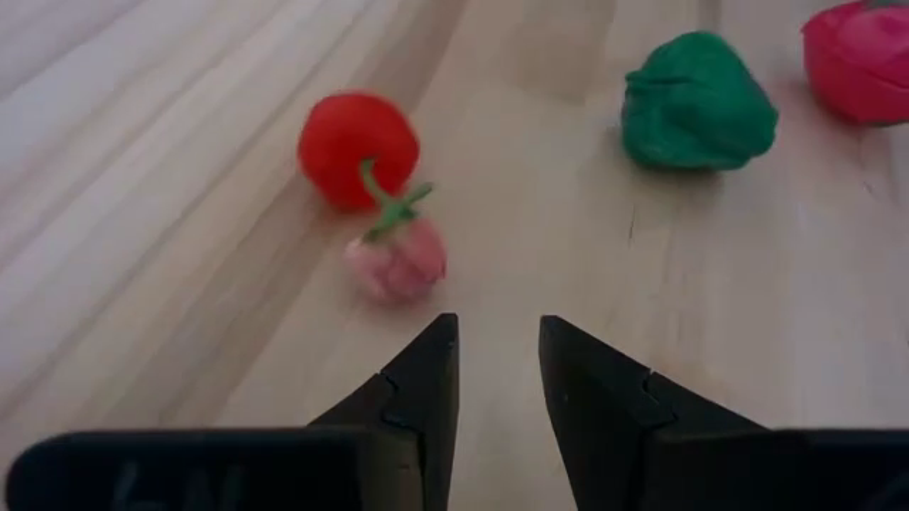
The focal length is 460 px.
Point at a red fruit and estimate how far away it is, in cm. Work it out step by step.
Pixel: (358, 129)
Edges: (314, 106), (400, 192)
Size in pixels = √((400 - 314)² + (192 - 106)²) = 122 px
Physical size ≈ 3.8 cm
Depth = focal length · physical size / size in pixels = 460 · 3.8 / 122 = 14.3 cm
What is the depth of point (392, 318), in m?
0.144
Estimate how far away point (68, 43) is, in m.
0.192
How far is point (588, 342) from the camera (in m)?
0.089
